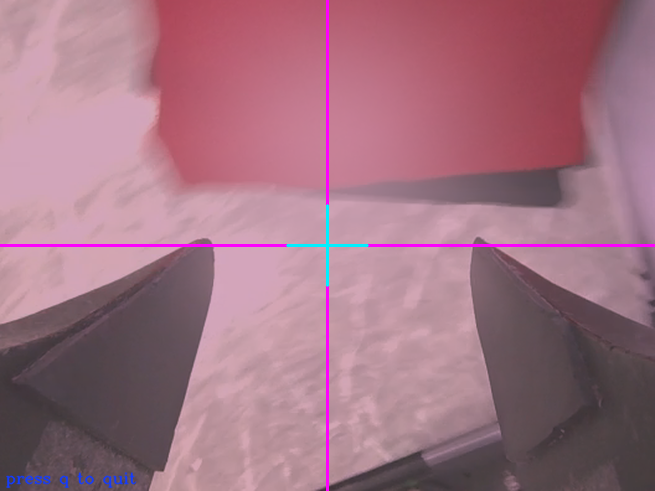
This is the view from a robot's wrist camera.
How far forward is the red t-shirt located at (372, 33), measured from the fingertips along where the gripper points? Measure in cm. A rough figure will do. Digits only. 16
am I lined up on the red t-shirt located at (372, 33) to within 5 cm Yep.
